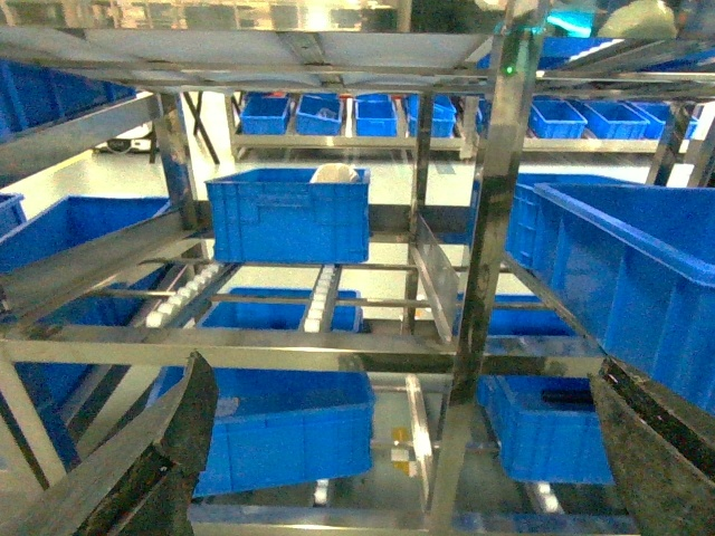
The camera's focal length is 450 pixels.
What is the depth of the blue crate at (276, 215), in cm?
84.8
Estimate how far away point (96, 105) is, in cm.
93.4
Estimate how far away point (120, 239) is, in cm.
94.6
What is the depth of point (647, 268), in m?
0.48
